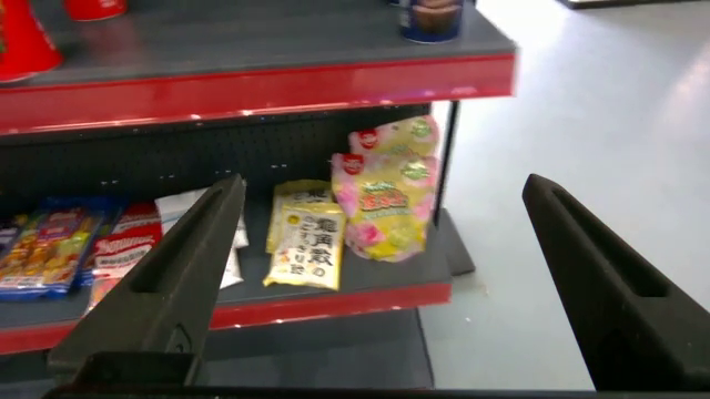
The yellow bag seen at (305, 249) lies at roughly 68.7 cm from the camera.
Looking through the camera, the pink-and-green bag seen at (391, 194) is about 61.7 cm away.
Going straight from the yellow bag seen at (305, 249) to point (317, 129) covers 25.8 cm.
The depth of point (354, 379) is 95.0 cm.
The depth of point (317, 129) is 77.3 cm.
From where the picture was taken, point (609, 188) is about 158.1 cm away.
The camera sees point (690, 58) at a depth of 227.7 cm.
